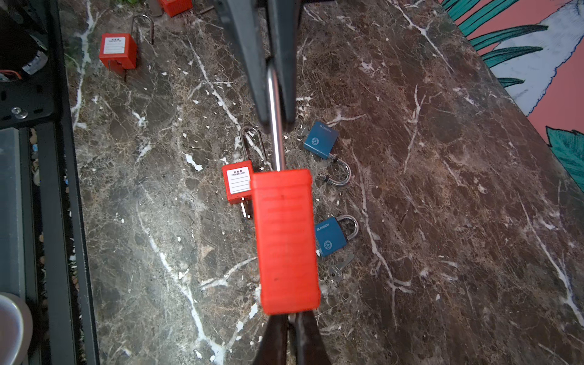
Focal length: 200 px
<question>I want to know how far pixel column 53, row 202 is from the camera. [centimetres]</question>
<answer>Its depth is about 25.0 cm.</answer>
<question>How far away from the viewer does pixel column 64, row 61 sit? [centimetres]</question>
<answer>Close to 30.9 cm.</answer>
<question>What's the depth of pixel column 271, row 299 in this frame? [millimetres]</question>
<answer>Pixel column 271, row 299 sits about 69 mm away.</answer>
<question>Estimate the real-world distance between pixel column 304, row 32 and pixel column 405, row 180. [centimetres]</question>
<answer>That's roughly 30.4 cm.</answer>
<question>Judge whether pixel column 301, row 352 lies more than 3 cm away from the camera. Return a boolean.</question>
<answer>true</answer>
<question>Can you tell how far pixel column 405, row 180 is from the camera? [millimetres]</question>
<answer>I'd say 310 mm.</answer>
